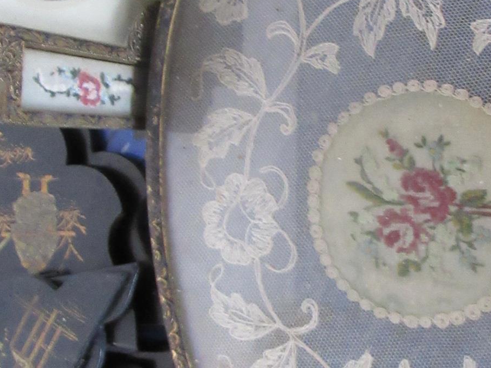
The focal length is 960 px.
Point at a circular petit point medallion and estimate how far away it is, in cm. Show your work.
Pixel: (424, 205)
Opposite edges: (382, 87), (469, 319)
Size in pixels = sqrt((469 - 382)^2 + (319 - 87)^2) = 248 px
Real size: about 8.1 cm
Distance = focal length * real size / size in pixels = 960 * 8.1 / 248 = 31.4 cm
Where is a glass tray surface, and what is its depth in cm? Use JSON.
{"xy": [431, 224], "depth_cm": 31.3}
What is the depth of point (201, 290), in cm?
34.1
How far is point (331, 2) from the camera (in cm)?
32.5
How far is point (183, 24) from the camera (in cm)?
34.5
